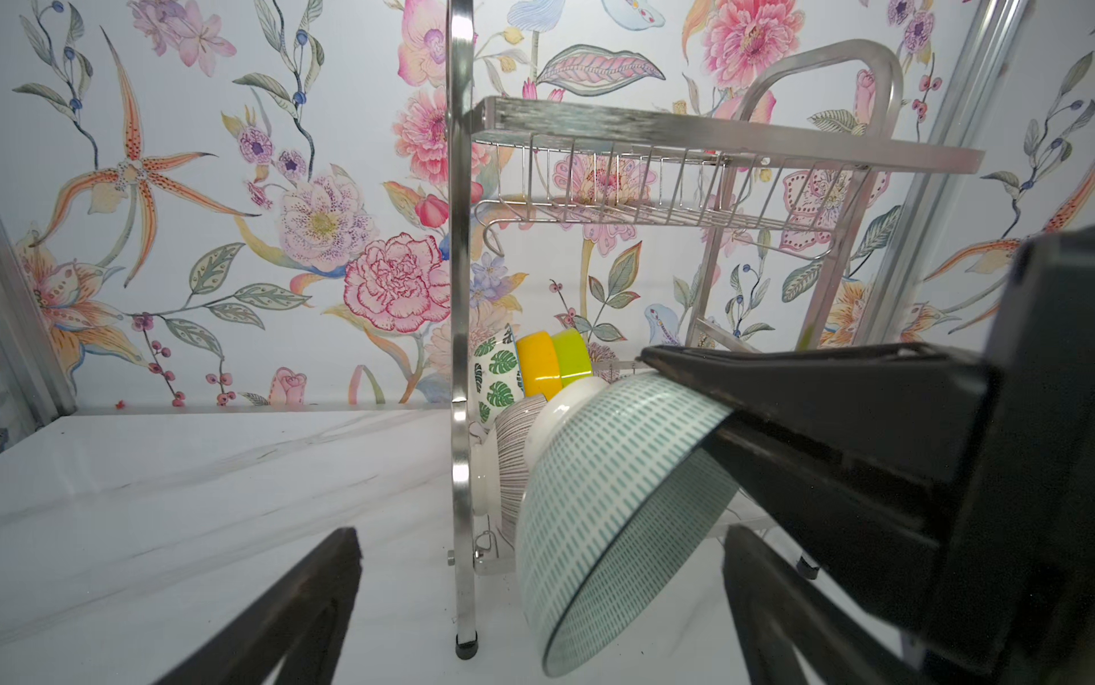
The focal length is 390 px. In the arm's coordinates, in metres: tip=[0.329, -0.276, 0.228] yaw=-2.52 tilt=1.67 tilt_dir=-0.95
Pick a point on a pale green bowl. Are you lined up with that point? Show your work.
Pale green bowl: at (610, 493)
Going straight down, the gripper lands at: (535, 587)
Offset right in the image ≈ 0.017 m
Offset up in the image ≈ 0.004 m
Image right, in the arm's axes = (cos(yaw), sin(yaw)) = (cos(-2.52), sin(-2.52)) = (-0.813, -0.582)
Image up, in the arm's axes = (-sin(yaw), cos(yaw)) = (0.582, -0.813)
Move = offset right · image right + offset up · image up = 0.017 · (-0.813, -0.582) + 0.004 · (0.582, -0.813) = (-0.011, -0.013) m
Goal = tip + move = (0.329, -0.276) + (-0.011, -0.013) = (0.318, -0.289) m
Distance to move = √((-0.011)² + (-0.013)²) = 0.017 m
Lined up (within 0.02 m)? 0.017 < 0.02, so yes
